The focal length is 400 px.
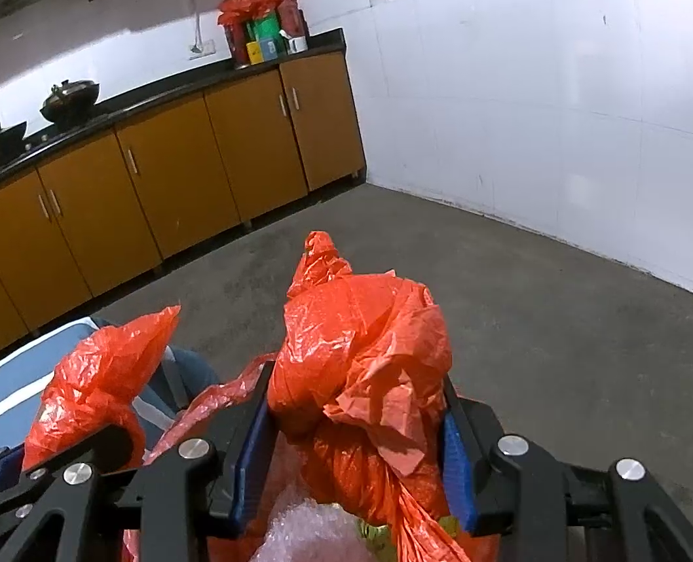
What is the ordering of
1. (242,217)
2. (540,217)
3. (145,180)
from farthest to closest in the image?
(242,217) → (145,180) → (540,217)

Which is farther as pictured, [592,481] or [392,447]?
[392,447]

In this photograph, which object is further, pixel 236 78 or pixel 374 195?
pixel 374 195

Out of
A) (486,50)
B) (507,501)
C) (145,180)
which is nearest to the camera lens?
(507,501)

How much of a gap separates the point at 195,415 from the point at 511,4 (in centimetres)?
142.9

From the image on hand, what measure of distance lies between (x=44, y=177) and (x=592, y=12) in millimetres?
2029

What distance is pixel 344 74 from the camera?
1.88m

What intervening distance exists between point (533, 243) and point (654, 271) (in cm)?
46.3

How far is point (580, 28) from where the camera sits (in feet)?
2.92

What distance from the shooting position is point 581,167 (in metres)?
1.14

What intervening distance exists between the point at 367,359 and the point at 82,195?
1732 millimetres

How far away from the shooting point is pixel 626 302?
976 mm

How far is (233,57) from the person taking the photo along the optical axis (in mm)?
1975

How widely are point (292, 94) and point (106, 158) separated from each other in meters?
0.91

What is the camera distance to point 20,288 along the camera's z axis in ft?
4.33

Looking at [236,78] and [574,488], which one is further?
[236,78]

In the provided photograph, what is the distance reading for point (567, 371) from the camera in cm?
84.5

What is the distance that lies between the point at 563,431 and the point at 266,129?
1.68 meters

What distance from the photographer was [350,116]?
1986mm

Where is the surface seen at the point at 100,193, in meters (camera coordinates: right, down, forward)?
(-1.025, -0.355, 1.429)

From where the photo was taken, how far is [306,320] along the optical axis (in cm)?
10.5

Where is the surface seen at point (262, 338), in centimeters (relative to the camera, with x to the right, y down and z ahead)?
(-25.8, 17.8, 122.1)

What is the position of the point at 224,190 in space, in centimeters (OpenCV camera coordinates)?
(-56.0, -41.4, 175.7)
